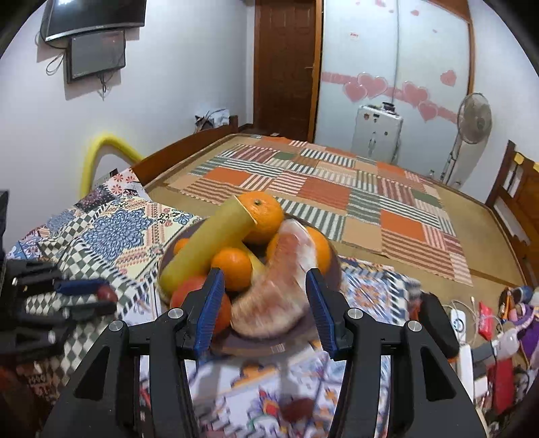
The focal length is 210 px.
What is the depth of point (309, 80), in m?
2.02
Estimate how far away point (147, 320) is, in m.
0.18
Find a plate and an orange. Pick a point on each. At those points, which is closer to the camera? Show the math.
Plate: pixel (227, 342), depth: about 14.8 cm
Orange: pixel (264, 209), depth: about 23.1 cm
Depths: 14.8 < 23.1
Closer: plate
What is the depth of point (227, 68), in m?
1.86
